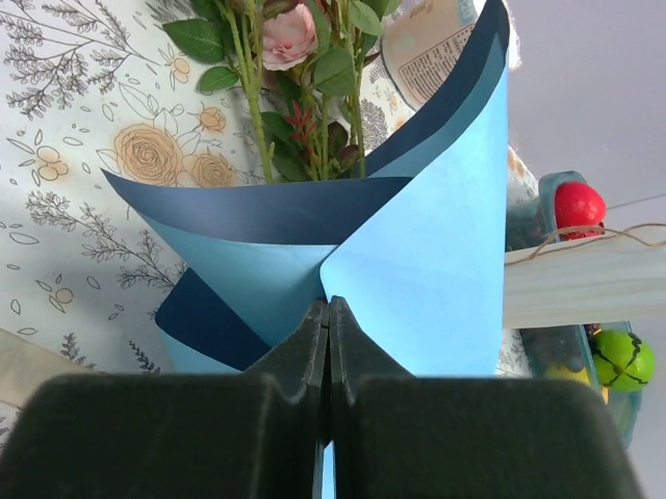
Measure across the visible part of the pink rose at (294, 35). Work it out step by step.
Actual size ≈ 4.1 cm
Opposite edges: (263, 51), (314, 26)
Size in the image = √((314 − 263)² + (51 − 26)²) = 57 px
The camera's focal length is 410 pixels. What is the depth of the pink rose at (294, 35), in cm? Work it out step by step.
Depth = focal length × actual size ÷ size in the image = 410 × 4.1 ÷ 57 = 29.5 cm
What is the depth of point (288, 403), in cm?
4.1
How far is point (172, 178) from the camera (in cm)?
24.8
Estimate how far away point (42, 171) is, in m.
0.201
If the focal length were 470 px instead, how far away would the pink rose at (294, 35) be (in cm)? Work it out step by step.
Depth = focal length × actual size ÷ size in the image = 470 × 4.1 ÷ 57 = 33.8 cm
